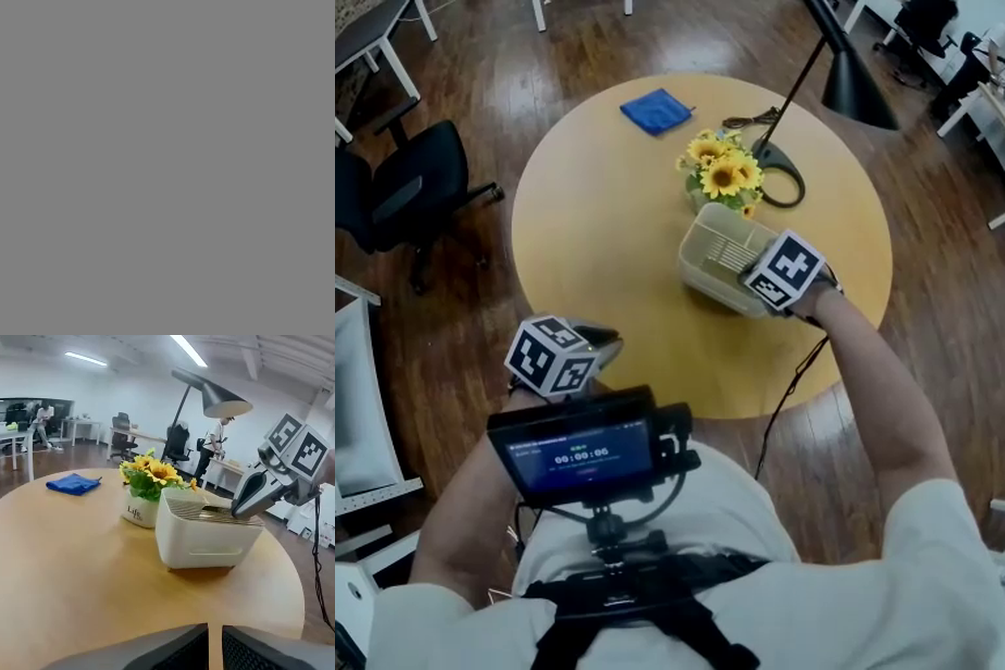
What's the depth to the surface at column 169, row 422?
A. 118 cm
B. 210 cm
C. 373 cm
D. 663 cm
C
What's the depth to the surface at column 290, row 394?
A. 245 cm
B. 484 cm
A
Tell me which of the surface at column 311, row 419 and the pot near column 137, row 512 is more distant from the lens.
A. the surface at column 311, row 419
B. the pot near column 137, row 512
A
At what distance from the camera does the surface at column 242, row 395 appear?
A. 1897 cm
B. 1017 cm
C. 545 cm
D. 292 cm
D
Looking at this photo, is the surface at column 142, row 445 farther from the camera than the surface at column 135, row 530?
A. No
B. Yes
B
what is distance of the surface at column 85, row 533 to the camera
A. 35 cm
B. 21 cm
A
